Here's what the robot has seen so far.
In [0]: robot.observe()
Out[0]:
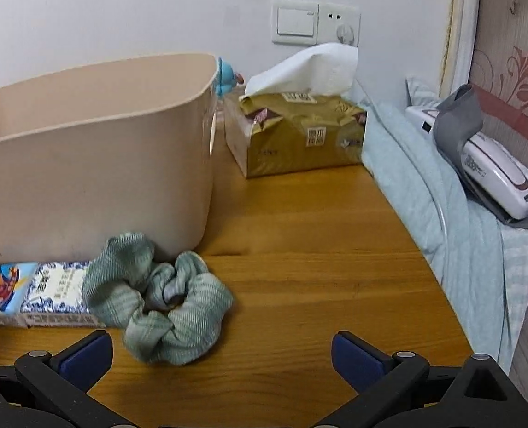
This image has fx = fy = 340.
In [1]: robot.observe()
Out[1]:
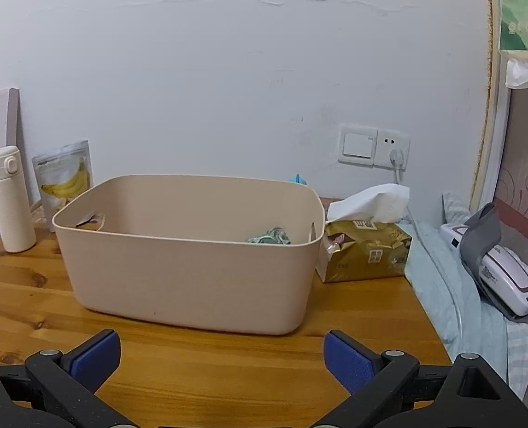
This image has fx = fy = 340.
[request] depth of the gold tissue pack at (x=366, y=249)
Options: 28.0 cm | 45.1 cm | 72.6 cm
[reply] 45.1 cm
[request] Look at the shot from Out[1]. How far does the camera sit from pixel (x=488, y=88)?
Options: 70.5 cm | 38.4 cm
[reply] 70.5 cm
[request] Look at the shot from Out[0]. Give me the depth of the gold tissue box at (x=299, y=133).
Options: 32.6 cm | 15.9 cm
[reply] 32.6 cm
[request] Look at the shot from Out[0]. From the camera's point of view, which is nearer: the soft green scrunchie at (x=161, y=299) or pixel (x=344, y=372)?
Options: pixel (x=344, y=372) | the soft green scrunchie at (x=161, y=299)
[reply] pixel (x=344, y=372)
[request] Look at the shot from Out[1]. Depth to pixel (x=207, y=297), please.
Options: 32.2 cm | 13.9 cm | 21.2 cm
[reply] 32.2 cm
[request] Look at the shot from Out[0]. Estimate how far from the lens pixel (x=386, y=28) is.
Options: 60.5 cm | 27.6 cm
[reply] 60.5 cm
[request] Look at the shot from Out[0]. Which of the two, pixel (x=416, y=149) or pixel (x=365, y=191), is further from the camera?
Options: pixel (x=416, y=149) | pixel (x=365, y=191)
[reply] pixel (x=416, y=149)
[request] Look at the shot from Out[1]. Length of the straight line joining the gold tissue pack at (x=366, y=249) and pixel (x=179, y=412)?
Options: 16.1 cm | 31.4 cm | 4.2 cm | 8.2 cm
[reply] 31.4 cm
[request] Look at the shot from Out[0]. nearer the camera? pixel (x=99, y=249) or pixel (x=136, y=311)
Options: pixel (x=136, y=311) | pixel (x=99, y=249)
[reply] pixel (x=136, y=311)
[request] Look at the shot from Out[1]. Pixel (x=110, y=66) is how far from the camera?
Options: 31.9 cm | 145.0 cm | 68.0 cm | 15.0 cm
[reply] 68.0 cm
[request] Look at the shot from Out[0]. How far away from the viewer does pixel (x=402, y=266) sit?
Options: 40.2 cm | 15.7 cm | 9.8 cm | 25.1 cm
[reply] 25.1 cm
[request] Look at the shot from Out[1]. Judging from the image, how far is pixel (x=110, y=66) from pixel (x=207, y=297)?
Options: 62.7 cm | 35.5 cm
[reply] 62.7 cm
